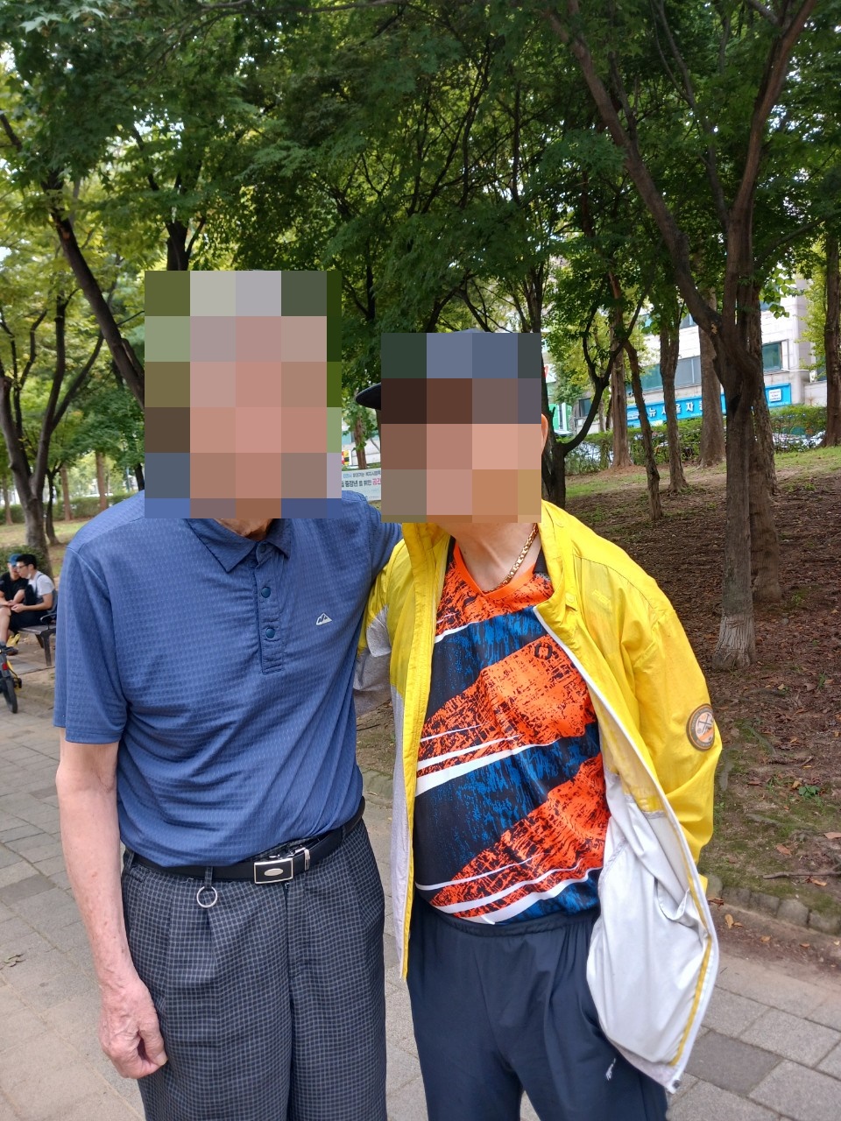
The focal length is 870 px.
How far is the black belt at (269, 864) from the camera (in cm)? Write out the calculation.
Opposite edges: (136, 861), (364, 805)
True size ≈ 33.6 cm
Apparent size = √((364 − 136)² + (861 − 805)²) = 235 px
Depth = focal length × true size ÷ apparent size = 870 × 33.6 ÷ 235 = 124.4 cm
